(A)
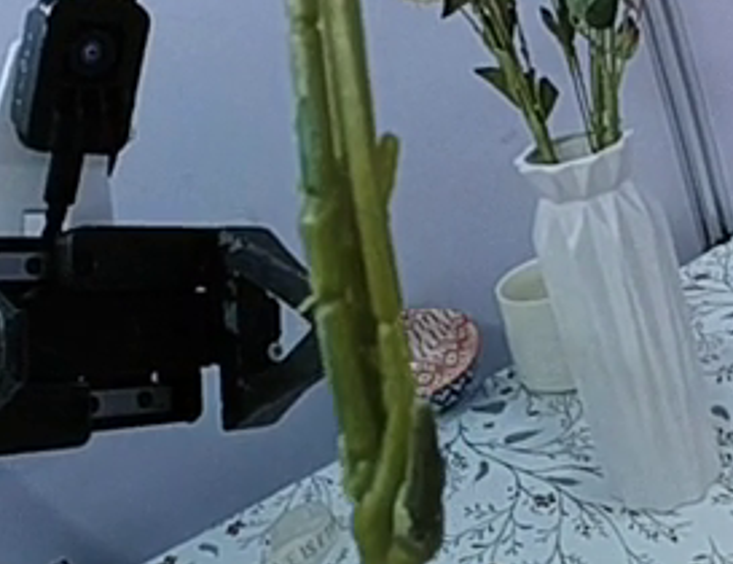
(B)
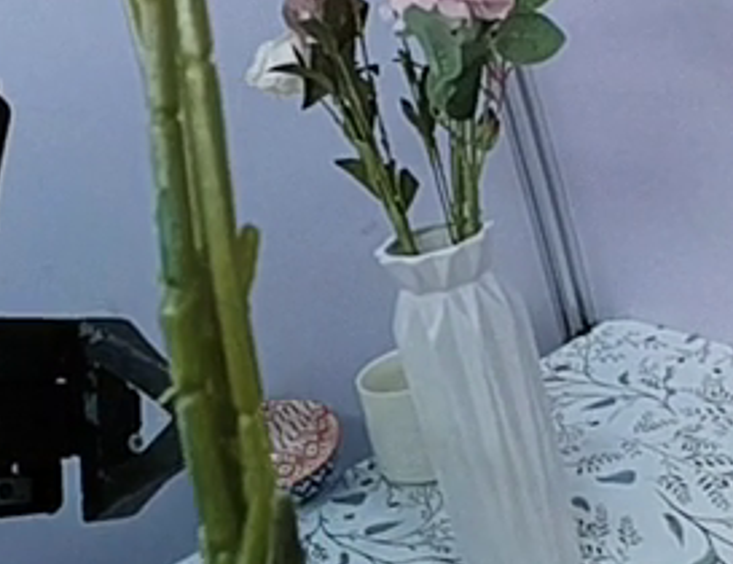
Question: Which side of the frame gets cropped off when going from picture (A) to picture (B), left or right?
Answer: left

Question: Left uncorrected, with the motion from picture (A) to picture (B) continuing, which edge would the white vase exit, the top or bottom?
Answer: bottom

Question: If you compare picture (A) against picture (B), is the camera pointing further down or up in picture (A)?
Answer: down

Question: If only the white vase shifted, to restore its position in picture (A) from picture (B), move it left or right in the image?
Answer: right

